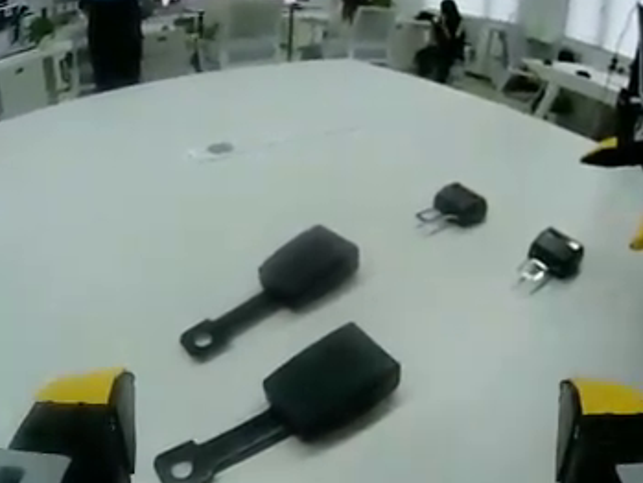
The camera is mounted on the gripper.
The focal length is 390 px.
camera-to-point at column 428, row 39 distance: 407 cm
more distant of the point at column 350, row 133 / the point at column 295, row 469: The point at column 350, row 133
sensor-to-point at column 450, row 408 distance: 23 cm
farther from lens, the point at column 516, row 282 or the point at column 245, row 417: The point at column 516, row 282
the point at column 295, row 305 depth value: 30 cm
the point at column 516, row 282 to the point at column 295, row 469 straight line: 26 cm
